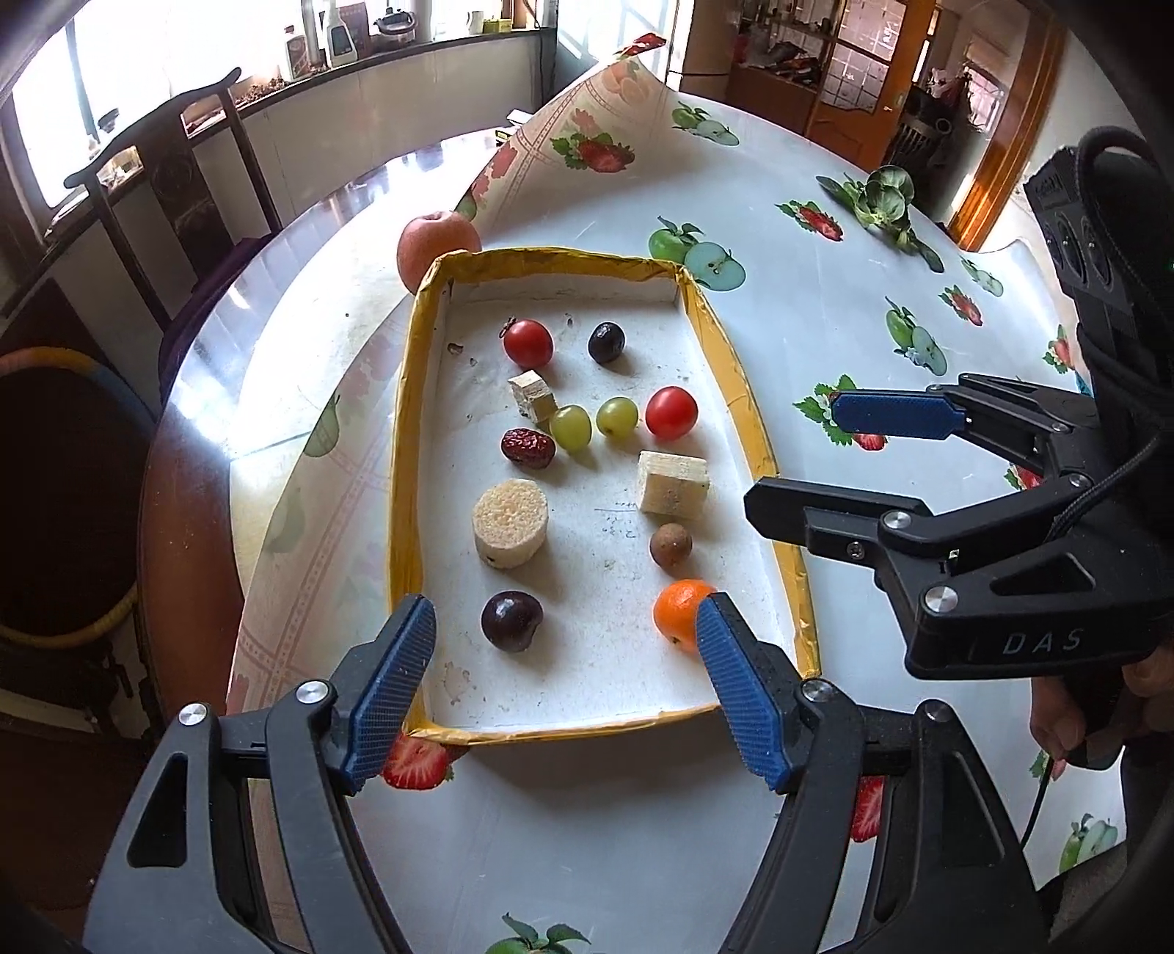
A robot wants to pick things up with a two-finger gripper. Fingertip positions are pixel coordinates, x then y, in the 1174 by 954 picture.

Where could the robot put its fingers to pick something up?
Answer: [[633, 536], [698, 567]]

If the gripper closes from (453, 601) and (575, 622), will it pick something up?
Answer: Yes

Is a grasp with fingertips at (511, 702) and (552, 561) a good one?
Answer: No

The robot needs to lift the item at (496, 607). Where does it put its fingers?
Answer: [[462, 637], [564, 611]]

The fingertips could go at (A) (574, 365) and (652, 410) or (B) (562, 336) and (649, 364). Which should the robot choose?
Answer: B

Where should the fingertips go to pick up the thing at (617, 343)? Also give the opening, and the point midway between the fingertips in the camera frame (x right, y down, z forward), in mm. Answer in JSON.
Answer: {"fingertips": [[572, 344], [638, 357]], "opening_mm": 45, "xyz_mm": [27, -89, 296]}

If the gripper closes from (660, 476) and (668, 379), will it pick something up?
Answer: No

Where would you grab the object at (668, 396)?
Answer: [[649, 392], [673, 459]]

